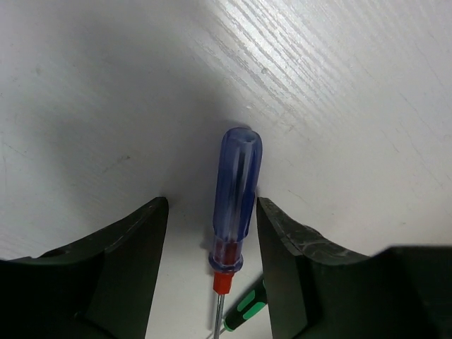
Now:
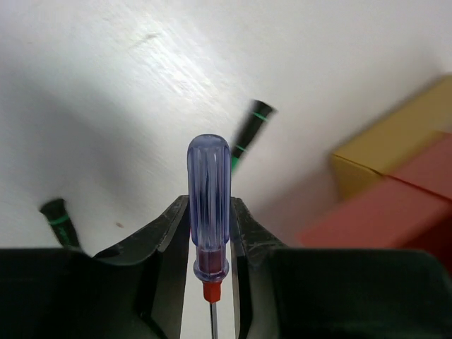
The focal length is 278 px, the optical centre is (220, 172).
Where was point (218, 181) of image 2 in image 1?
moved
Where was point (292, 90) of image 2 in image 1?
[359, 210]
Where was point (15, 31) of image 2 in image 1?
out of view
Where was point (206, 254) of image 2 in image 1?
moved
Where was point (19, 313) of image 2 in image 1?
on the gripper
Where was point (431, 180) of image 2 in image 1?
out of view
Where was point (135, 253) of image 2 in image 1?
on the gripper
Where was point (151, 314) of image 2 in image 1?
on the gripper
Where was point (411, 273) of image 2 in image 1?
on the gripper
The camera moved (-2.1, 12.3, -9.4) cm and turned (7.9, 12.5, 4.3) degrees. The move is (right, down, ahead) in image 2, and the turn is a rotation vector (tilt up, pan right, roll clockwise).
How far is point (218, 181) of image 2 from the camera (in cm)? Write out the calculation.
In image 1: it moved, so can't triangulate
Depth ~ 11.6 cm
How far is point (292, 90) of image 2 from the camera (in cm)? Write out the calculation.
In image 1: (359, 210)
Lens distortion: small
Without the rotation = (359, 210) rotated by (-7.9, -12.5, -4.3) degrees = (296, 238)
Disparity in y = 238 - 90 = 148 px
Pixels from centre = 238 - 172 = 66 px
Depth = (focal length * move down - pixels from centre * move ahead) / disparity = (278 * 12.3 - 66 * (-9.4)) / 148 = (3419.4 - (-620.4)) / 148 = 4039.8 / 148 = 27.3 cm
